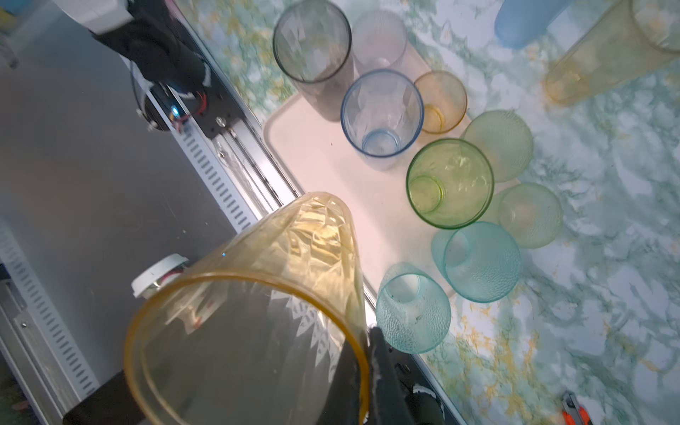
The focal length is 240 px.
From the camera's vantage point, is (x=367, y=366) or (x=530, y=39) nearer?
(x=367, y=366)

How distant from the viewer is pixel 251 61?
15.71 inches

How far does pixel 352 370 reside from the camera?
0.229 feet

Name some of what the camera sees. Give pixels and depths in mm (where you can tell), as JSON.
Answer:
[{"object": "teal glass", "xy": [412, 309]}, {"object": "tray", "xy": [323, 154], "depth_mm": 381}, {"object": "tilted amber glass", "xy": [258, 294]}]

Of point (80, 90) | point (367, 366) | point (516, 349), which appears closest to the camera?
point (367, 366)

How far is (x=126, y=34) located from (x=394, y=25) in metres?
0.32

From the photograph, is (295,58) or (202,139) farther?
(202,139)

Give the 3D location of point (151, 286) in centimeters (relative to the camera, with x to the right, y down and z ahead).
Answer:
(-28.6, 10.4, 32.8)

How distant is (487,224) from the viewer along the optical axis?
25.0 centimetres

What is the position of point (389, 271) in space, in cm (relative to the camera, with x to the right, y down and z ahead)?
(4.8, 9.4, 36.7)

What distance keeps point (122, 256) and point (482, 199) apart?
55.3 centimetres

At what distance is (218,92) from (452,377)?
0.56 meters

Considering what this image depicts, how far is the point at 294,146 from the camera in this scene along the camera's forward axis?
38.5 centimetres

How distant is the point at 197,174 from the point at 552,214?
51.2 cm

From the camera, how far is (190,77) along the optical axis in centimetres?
36.1

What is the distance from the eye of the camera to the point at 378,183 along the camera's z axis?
373 mm

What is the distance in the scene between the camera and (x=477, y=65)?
37.3 cm

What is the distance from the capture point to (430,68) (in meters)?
0.38
